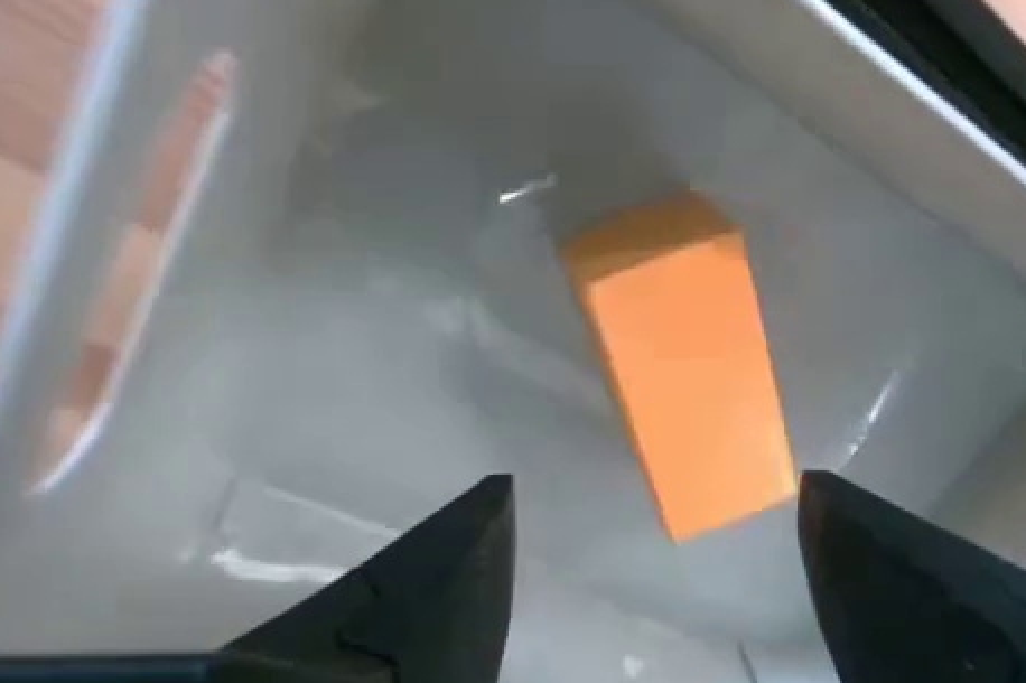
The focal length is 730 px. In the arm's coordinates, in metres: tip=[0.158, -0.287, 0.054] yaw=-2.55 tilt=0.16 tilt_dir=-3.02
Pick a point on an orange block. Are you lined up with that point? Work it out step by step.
Orange block: at (659, 272)
Spot straight below the gripper: (625, 408)
Offset right in the image ≈ 0.006 m
Offset up in the image ≈ 0.026 m
Image right, in the arm's axes = (cos(yaw), sin(yaw)) = (cos(-2.55), sin(-2.55)) = (-0.830, -0.558)
Image up, in the arm's axes = (-sin(yaw), cos(yaw)) = (0.558, -0.830)
Move = offset right × image right + offset up × image up = 0.006 × (-0.830, -0.558) + 0.026 × (0.558, -0.830) = (0.010, -0.025) m
Target = tip + move = (0.158, -0.287) + (0.010, -0.025) = (0.168, -0.312) m
Length of the move = √(0.010² + (-0.025)²) = 0.027 m
Lined up (within 0.02 m)? 0.027 ≥ 0.02, so no
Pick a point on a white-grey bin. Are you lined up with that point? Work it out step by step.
White-grey bin: at (460, 110)
Spot straight below the gripper: (625, 408)
Offset right in the image ≈ -0.028 m
Offset up in the image ≈ 0.051 m
Image right, in the arm's axes = (cos(yaw), sin(yaw)) = (cos(-2.55), sin(-2.55)) = (-0.830, -0.558)
Image up, in the arm's axes = (-sin(yaw), cos(yaw)) = (0.558, -0.830)
Move = offset right × image right + offset up × image up = -0.028 × (-0.830, -0.558) + 0.051 × (0.558, -0.830) = (0.052, -0.027) m
Target = tip + move = (0.158, -0.287) + (0.052, -0.027) = (0.210, -0.314) m
Length of the move = √(0.052² + (-0.027)²) = 0.059 m
Lined up (within 0.02 m)? 0.059 ≥ 0.02, so no
